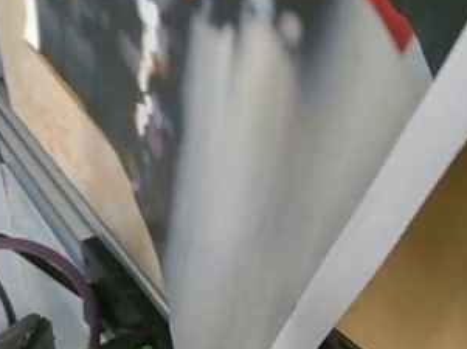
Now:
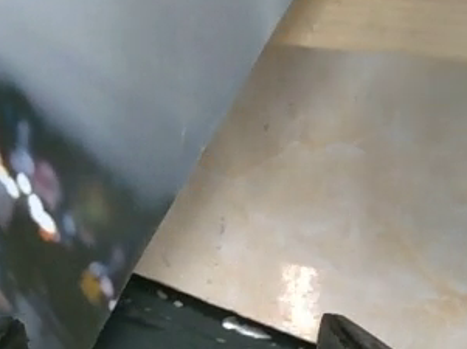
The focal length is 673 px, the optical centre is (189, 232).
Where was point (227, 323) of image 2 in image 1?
out of view
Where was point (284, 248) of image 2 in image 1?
out of view
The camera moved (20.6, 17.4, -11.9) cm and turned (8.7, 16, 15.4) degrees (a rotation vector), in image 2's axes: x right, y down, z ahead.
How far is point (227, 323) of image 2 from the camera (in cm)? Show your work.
Match in image 1: out of view, so can't triangulate
Depth ≈ 22.6 cm
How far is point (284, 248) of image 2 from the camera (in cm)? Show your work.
Match in image 1: out of view, so can't triangulate
Depth ≈ 19.4 cm
